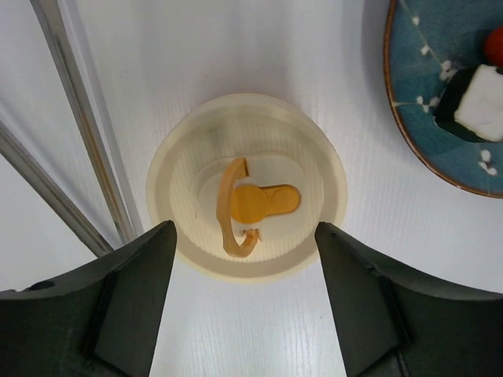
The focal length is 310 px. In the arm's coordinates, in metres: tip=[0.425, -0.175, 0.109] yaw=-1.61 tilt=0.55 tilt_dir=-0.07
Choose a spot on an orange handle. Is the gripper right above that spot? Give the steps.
Orange handle: at (236, 170)
Where the gripper would land: (248, 209)
Error right in the image ~ -0.006 m
Error up in the image ~ 0.024 m
Image right, in the arm's axes = (cos(yaw), sin(yaw)) = (cos(-1.61), sin(-1.61)) = (-0.039, -0.999)
Image up, in the arm's axes = (-sin(yaw), cos(yaw)) = (0.999, -0.039)
Move = error right * image right + error up * image up = -0.006 * (-0.039, -0.999) + 0.024 * (0.999, -0.039) = (0.024, 0.005) m
Target = tip + move = (0.425, -0.175) + (0.024, 0.005) = (0.449, -0.170) m
Length of the move = sqrt(0.024**2 + 0.005**2) = 0.025 m
Lined up (within 0.02 m)? 0.025 >= 0.02, so no
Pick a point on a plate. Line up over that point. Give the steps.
Plate: at (434, 37)
Where the gripper would land: (248, 209)
Error right in the image ~ 0.119 m
Error up in the image ~ 0.100 m
Image right, in the arm's axes = (cos(yaw), sin(yaw)) = (cos(-1.61), sin(-1.61)) = (-0.039, -0.999)
Image up, in the arm's axes = (-sin(yaw), cos(yaw)) = (0.999, -0.039)
Move = error right * image right + error up * image up = 0.119 * (-0.039, -0.999) + 0.100 * (0.999, -0.039) = (0.095, -0.123) m
Target = tip + move = (0.425, -0.175) + (0.095, -0.123) = (0.520, -0.298) m
Length of the move = sqrt(0.095**2 + (-0.123)**2) = 0.155 m
Lined up before the move (within 0.02 m)? 0.155 >= 0.02, so no
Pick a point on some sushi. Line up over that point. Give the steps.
Sushi: at (468, 111)
Where the gripper would land: (248, 209)
Error right in the image ~ 0.136 m
Error up in the image ~ 0.054 m
Image right, in the arm's axes = (cos(yaw), sin(yaw)) = (cos(-1.61), sin(-1.61)) = (-0.039, -0.999)
Image up, in the arm's axes = (-sin(yaw), cos(yaw)) = (0.999, -0.039)
Move = error right * image right + error up * image up = 0.136 * (-0.039, -0.999) + 0.054 * (0.999, -0.039) = (0.049, -0.138) m
Target = tip + move = (0.425, -0.175) + (0.049, -0.138) = (0.474, -0.313) m
Length of the move = sqrt(0.049**2 + (-0.138)**2) = 0.146 m
Lined up before the move (within 0.02 m)? 0.146 >= 0.02, so no
